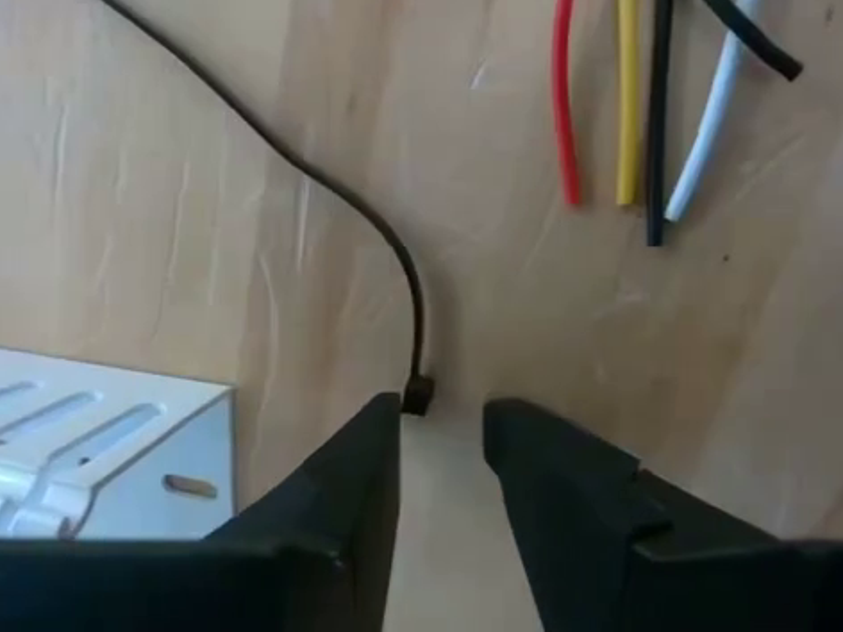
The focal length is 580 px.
distance, fingertips to the thin dark ziptie at x=772, y=54: 0.075 metres.
